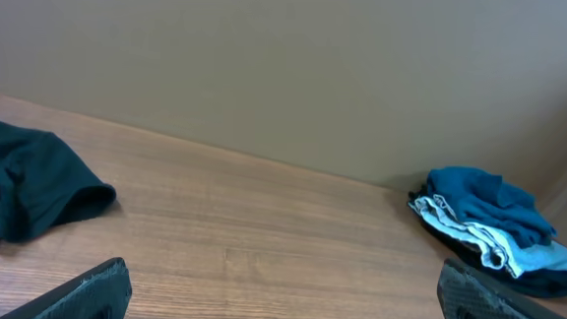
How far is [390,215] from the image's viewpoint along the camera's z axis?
636 mm

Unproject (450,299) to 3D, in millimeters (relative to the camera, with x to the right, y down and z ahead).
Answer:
(47, 40, 89)

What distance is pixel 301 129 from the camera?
2.117 feet

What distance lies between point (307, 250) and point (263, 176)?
189mm

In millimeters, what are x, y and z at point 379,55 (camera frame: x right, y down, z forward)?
(179, -193, 592)

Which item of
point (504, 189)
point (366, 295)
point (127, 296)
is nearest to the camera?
point (127, 296)

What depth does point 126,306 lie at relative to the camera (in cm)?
9.5

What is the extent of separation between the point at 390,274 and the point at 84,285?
0.458 meters

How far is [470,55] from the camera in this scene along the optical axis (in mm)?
622

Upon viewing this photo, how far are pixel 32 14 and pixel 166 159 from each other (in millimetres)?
286

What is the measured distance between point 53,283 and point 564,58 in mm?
939

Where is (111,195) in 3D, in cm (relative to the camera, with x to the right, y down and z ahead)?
(-19.9, 4.2, 37.1)

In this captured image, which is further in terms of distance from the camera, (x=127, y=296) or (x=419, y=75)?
(x=419, y=75)

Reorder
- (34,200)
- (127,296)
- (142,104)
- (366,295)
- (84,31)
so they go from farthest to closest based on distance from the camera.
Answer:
1. (142,104)
2. (84,31)
3. (366,295)
4. (34,200)
5. (127,296)

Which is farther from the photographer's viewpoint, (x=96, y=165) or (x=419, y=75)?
(x=419, y=75)

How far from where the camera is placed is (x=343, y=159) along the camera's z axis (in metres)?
0.700

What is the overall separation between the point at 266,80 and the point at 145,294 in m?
0.404

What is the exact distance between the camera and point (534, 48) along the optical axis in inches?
25.14

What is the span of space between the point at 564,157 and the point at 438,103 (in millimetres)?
448

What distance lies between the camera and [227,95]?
23.01 inches

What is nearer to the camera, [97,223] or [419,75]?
[97,223]

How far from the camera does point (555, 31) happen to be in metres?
0.625

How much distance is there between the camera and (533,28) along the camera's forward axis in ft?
2.013
